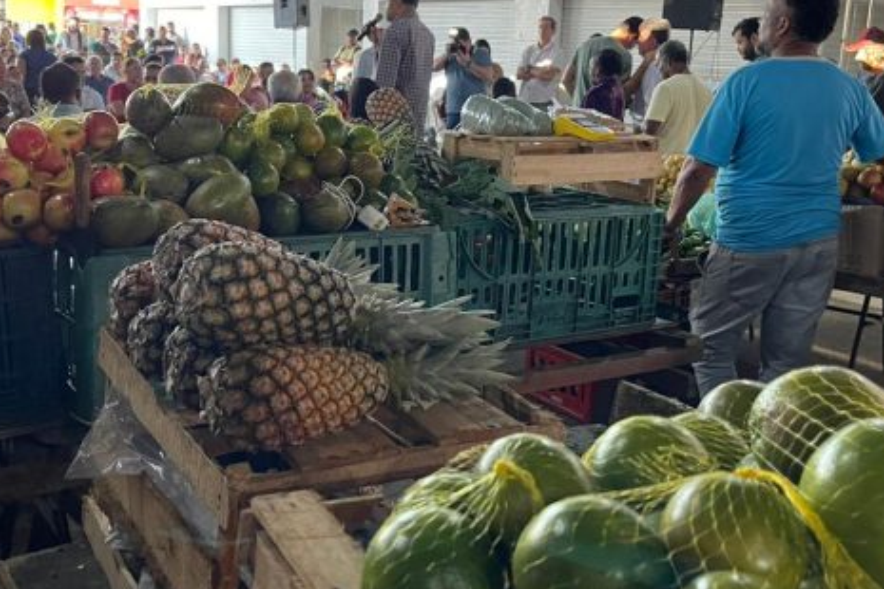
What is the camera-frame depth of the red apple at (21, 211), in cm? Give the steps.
Edges: (22, 188), (22, 229)
Physical span across the line of sight ≈ 12.9 cm
Span in pixels = 229 − 188 = 41 px
Focal length ≈ 1010 px
Depth = focal length × physical span / span in pixels = 1010 × 12.9 / 41 = 317.8 cm
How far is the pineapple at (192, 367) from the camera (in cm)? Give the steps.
Edges: (194, 337), (172, 402)
Physical span across the line of sight ≈ 15.0 cm
Span in pixels = √((194 − 172)² + (402 − 337)²) = 69 px
Depth = focal length × physical span / span in pixels = 1010 × 15.0 / 69 = 219.6 cm
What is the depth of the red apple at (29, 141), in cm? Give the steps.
Edges: (26, 120), (26, 162)
Physical span across the line of sight ≈ 14.3 cm
Span in pixels = 162 − 120 = 42 px
Depth = focal length × physical span / span in pixels = 1010 × 14.3 / 42 = 343.9 cm
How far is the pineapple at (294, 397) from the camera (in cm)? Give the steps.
Edges: (200, 396), (389, 388)
Physical span across the line of sight ≈ 39.3 cm
Span in pixels = √((389 − 200)² + (396 − 388)²) = 189 px
Depth = focal length × physical span / span in pixels = 1010 × 39.3 / 189 = 210.0 cm
